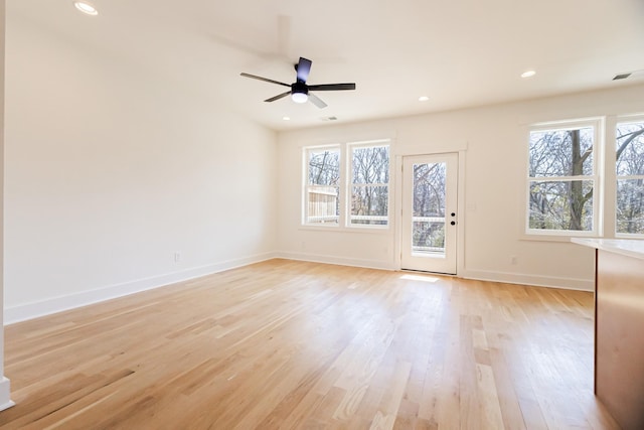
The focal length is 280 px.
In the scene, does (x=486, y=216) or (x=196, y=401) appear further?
(x=486, y=216)

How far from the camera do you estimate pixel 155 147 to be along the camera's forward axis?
381 cm

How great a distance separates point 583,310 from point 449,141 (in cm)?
294

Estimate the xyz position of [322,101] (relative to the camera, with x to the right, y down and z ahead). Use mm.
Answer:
(7, -1651, 4086)

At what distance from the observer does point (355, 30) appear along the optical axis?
270 cm

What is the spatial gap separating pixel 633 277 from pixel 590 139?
399 cm

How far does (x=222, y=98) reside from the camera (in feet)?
14.5

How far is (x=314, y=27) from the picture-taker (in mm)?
2656

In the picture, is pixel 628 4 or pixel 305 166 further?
pixel 305 166

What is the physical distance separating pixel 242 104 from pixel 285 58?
5.66 ft

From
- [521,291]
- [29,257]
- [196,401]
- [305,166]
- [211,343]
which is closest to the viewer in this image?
[196,401]

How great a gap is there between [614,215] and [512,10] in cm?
332

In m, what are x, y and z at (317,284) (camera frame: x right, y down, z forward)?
(-0.07, 1.01, 4.11)

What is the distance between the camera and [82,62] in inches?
121

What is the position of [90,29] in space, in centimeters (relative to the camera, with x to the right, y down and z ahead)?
(-228, -182, 277)

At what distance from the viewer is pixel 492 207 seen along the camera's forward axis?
14.9 ft

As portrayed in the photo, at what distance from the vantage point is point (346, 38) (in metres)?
2.82

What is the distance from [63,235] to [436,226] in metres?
5.11

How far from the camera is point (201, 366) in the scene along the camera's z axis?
194 centimetres

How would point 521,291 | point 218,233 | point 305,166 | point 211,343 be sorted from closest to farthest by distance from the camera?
point 211,343
point 521,291
point 218,233
point 305,166

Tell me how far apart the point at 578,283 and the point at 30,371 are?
19.7 ft

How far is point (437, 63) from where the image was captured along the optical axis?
10.8 ft
